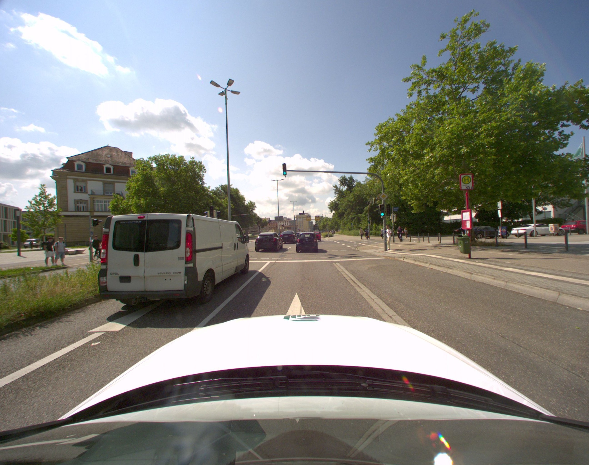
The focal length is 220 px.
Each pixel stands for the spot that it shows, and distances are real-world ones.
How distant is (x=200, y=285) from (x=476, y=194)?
71.1ft

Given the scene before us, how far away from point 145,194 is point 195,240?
126ft

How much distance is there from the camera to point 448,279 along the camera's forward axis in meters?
6.08

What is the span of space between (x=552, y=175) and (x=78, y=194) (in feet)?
220

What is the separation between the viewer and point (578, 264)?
20.2ft

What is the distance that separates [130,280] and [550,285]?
8.03 metres

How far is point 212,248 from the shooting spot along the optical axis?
5113 mm

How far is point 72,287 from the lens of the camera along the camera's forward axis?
4815mm

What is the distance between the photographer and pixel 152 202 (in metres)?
33.1

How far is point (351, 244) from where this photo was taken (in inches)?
947

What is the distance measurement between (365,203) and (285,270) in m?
46.8

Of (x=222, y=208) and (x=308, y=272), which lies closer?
(x=308, y=272)

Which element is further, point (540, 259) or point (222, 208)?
point (222, 208)

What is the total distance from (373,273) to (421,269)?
1.77m

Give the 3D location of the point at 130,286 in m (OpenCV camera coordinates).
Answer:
(-2.97, 0.97, 3.89)

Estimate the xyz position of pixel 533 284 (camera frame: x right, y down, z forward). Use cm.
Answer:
(495, 110, 464)

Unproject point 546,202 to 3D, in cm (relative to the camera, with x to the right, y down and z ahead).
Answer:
(4574, -517, 4066)

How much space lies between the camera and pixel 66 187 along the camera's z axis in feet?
145

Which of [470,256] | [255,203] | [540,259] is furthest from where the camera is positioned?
[255,203]

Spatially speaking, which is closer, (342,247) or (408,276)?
(408,276)

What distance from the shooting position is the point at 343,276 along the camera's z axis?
756cm

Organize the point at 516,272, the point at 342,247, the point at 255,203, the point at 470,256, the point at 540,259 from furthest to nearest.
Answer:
the point at 255,203 > the point at 342,247 > the point at 470,256 > the point at 540,259 > the point at 516,272

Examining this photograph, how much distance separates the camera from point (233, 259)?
6.68 metres
